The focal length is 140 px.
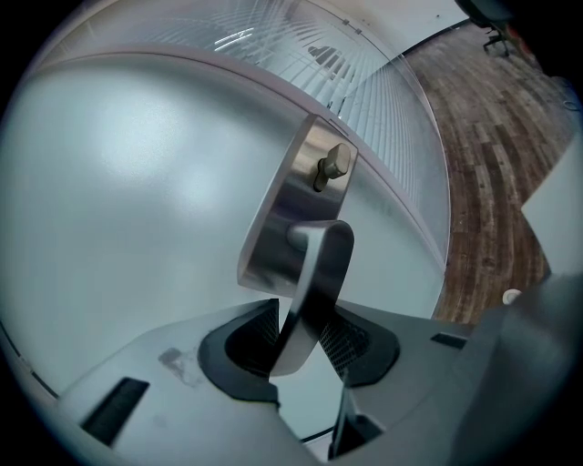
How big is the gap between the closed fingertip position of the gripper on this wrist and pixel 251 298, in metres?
0.08

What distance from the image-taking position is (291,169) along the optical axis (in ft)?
0.35

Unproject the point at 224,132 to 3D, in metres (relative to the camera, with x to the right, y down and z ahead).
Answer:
(-0.090, -0.129, 0.145)

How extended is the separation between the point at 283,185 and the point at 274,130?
126 mm

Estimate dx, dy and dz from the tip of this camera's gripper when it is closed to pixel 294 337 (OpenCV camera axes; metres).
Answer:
(-0.007, 0.012, -0.037)

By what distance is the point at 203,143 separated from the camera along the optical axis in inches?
5.35

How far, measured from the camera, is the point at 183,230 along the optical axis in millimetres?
130

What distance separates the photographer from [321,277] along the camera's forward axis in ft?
0.24

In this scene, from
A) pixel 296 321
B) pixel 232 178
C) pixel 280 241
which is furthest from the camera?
pixel 232 178

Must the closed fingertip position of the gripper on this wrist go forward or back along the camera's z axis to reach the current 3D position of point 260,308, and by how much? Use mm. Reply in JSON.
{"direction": "back", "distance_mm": 30}

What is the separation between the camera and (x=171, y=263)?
123 millimetres

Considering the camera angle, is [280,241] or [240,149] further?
[240,149]

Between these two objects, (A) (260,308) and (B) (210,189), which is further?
(B) (210,189)

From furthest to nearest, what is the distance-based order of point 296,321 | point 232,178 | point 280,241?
point 232,178
point 280,241
point 296,321

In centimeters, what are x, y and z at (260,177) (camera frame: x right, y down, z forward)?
(-4.1, -6.9, 16.5)

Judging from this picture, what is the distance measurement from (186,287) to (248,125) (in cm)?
22.1

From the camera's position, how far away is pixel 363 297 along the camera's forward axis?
0.26m

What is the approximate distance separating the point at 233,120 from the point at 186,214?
0.14 meters

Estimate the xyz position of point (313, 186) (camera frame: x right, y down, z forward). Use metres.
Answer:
(0.017, -0.039, 0.113)

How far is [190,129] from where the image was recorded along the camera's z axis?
0.13m

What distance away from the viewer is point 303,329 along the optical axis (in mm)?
74

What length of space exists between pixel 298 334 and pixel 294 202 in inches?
3.73

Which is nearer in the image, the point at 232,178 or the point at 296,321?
the point at 296,321

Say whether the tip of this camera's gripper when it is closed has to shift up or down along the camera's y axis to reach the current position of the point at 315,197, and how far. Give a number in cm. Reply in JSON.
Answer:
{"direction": "up", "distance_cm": 8.3}

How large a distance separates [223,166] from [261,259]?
12.5 cm

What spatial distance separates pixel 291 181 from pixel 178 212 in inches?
5.14

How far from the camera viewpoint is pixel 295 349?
0.07 meters
